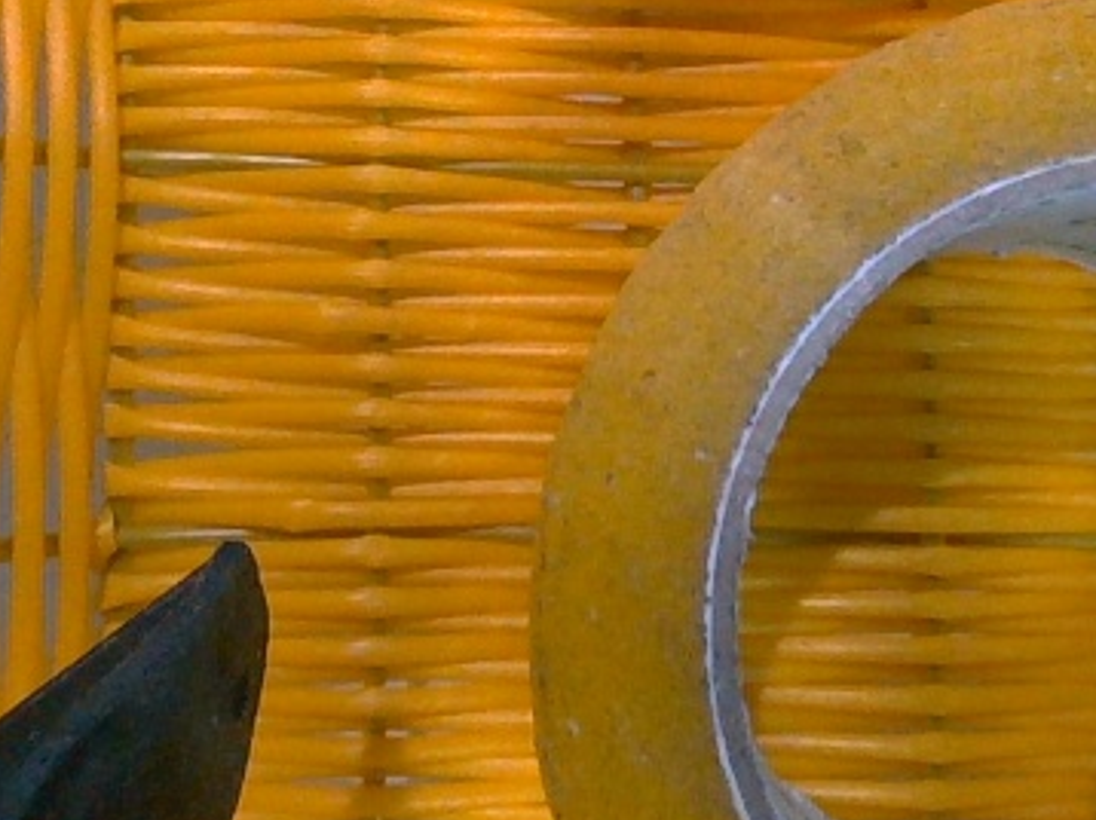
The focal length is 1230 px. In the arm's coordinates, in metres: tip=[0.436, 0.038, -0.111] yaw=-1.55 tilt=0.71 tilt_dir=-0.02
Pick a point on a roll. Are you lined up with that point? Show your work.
Roll: at (665, 509)
Going straight down, the gripper lands at: (739, 598)
Gap right in the picture ~ -0.006 m
Gap up in the picture ~ 0.007 m
Picture right, in the arm's axes = (cos(yaw), sin(yaw)) = (cos(-1.55), sin(-1.55)) = (0.021, -1.000)
Picture up, in the arm's axes = (-sin(yaw), cos(yaw)) = (1.000, 0.021)
Move = gap right * picture right + gap up * picture up = -0.006 * (0.021, -1.000) + 0.007 * (1.000, 0.021) = (0.007, 0.006) m
Target = tip + move = (0.436, 0.038) + (0.007, 0.006) = (0.443, 0.044) m
Distance to move = sqrt(0.007**2 + 0.006**2) = 0.009 m
Lined up (within 0.02 m)? 0.009 < 0.02, so yes
